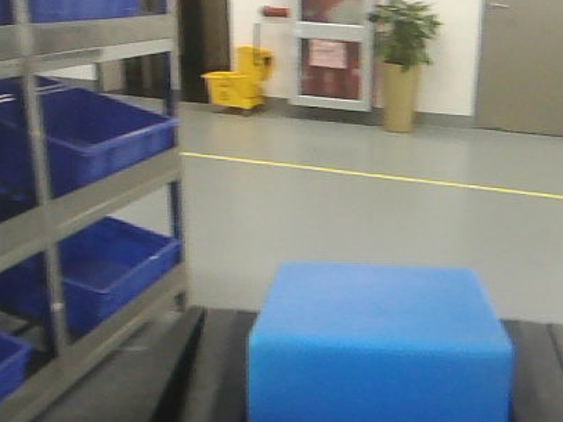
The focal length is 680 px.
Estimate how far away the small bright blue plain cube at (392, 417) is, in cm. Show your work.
Physical size: about 3.3 cm
Edge pixels: (249, 414), (505, 421)
Size in pixels = sqrt((505 - 249)^2 + (421 - 414)^2) = 256 px
Distance = focal length * physical size / size in pixels = 680 * 3.3 / 256 = 8.8 cm
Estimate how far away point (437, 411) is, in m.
0.088
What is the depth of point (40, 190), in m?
1.555
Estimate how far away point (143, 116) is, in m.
2.014
